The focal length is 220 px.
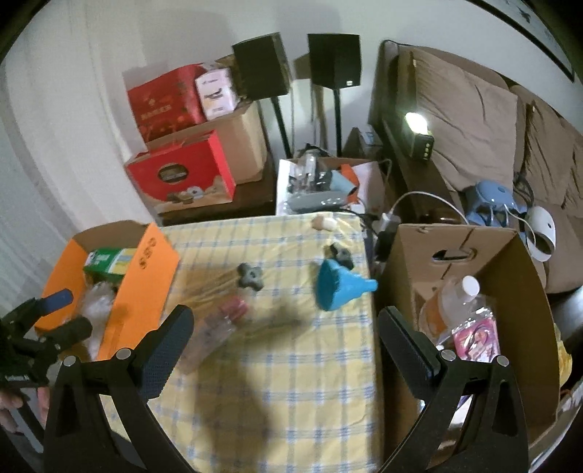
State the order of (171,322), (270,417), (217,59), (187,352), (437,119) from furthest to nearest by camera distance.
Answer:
1. (217,59)
2. (437,119)
3. (187,352)
4. (270,417)
5. (171,322)

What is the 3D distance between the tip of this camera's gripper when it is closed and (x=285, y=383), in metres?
0.146

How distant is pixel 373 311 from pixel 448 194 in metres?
0.341

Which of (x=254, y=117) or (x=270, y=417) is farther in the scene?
(x=254, y=117)

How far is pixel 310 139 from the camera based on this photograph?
0.978m

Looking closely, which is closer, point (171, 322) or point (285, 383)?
point (171, 322)

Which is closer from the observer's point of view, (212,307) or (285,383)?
(285,383)

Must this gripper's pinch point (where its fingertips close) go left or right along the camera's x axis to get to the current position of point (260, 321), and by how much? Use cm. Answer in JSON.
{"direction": "left", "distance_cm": 3.3}

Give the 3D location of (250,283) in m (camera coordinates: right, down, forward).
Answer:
(-0.046, 0.054, 0.290)

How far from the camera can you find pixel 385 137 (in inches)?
28.28

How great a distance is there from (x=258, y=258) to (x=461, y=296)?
0.930 feet

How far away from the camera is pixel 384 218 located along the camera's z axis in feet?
1.672

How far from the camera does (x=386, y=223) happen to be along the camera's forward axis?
508 mm

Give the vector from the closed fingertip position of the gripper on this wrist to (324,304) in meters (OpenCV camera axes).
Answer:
(0.044, 0.037, 0.125)

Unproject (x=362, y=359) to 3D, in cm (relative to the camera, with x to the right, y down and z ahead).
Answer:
(8.5, 13.2, 21.8)

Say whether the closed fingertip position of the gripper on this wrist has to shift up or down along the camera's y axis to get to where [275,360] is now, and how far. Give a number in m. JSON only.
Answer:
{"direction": "down", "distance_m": 0.100}

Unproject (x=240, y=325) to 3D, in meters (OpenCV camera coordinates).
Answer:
(-0.057, 0.106, 0.267)

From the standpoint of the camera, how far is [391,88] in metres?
0.673

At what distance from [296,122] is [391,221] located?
2.217 feet

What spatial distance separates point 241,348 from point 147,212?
1.875ft

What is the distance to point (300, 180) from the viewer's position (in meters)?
0.646

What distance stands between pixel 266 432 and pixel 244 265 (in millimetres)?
215

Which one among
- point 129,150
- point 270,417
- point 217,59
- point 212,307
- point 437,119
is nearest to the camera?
point 270,417

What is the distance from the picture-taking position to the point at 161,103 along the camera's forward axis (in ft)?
1.635

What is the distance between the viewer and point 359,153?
92.6cm

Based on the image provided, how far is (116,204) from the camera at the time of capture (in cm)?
48.6
